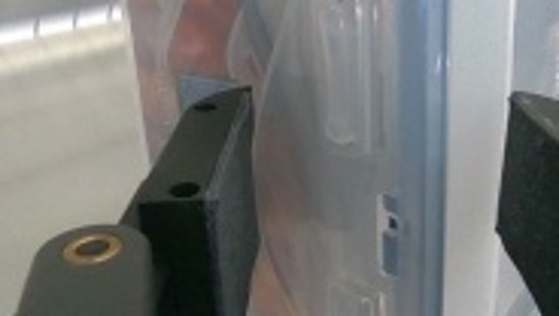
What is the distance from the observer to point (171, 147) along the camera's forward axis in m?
0.10

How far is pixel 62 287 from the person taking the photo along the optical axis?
0.07 m

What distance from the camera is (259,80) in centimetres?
13.8

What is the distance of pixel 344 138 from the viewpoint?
0.388 ft

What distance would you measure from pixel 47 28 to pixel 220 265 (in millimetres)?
353

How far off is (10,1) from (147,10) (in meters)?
0.28

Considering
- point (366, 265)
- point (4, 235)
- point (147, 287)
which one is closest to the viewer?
point (147, 287)

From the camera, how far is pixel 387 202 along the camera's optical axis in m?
0.12

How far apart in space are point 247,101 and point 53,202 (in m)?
0.23

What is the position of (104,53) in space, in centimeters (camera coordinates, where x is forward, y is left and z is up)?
(41.0, 10.4, 6.3)

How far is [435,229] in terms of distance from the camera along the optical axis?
0.12m

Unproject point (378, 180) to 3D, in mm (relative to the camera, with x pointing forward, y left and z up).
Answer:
(116, -18, -4)

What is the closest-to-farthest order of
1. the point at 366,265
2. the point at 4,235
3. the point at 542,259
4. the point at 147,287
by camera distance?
the point at 147,287, the point at 542,259, the point at 366,265, the point at 4,235

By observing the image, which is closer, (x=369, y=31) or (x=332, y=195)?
(x=369, y=31)

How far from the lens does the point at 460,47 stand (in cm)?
11.7

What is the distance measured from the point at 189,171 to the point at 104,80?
1.060 ft

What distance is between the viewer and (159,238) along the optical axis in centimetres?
8.5

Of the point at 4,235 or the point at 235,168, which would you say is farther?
the point at 4,235

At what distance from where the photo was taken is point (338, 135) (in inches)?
4.71

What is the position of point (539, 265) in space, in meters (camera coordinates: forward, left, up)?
(0.099, -0.040, -0.017)

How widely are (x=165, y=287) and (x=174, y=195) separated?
0.01 meters

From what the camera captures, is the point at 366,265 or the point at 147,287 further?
the point at 366,265
